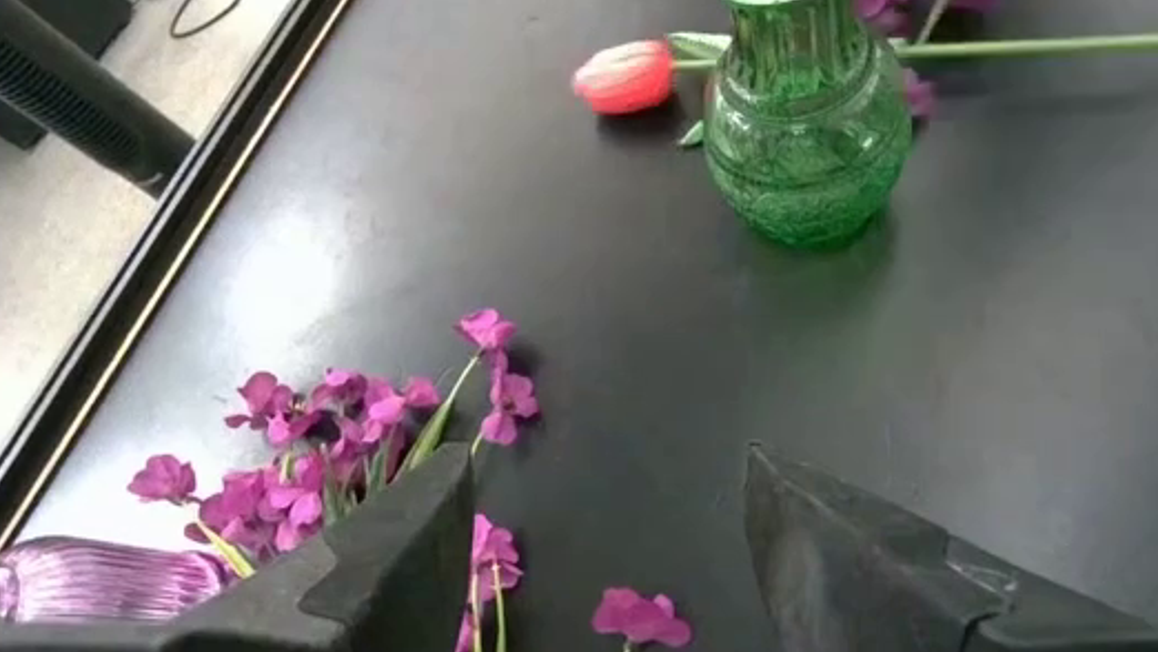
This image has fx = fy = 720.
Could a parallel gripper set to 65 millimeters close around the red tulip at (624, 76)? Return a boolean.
true

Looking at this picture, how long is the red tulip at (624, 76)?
about 48 millimeters

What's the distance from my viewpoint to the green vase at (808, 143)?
about 242 millimeters

